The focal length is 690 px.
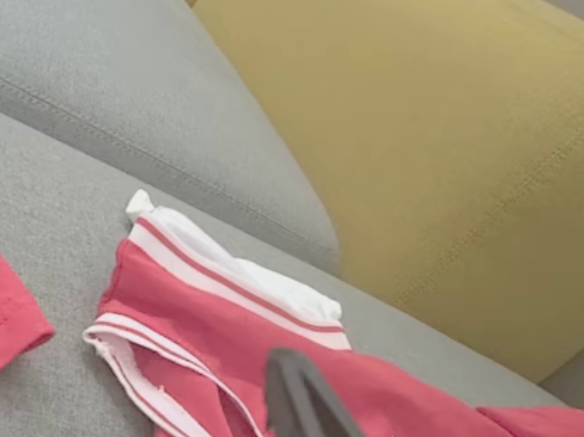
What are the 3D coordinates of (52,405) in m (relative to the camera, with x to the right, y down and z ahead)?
(-0.084, 0.067, 0.229)

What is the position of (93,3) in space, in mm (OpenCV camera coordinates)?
(-233, -257, 795)

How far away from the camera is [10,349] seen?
0.214 meters

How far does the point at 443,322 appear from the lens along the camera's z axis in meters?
0.847

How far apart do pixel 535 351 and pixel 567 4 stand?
2.011ft

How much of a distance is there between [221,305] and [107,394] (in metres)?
0.074

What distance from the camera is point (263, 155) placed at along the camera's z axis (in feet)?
2.721

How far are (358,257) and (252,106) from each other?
0.968ft

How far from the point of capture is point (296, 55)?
1153 millimetres

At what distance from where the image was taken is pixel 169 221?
312 millimetres

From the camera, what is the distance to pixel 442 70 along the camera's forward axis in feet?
2.973

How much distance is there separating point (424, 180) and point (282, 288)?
1.641 feet

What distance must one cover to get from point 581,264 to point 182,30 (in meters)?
0.615

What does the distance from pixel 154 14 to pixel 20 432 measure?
854 mm

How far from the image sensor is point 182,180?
67.2cm

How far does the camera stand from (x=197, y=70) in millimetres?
894

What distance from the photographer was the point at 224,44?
1.347 metres

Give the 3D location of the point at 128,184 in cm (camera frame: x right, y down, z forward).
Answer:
(-10.5, -2.3, 43.6)
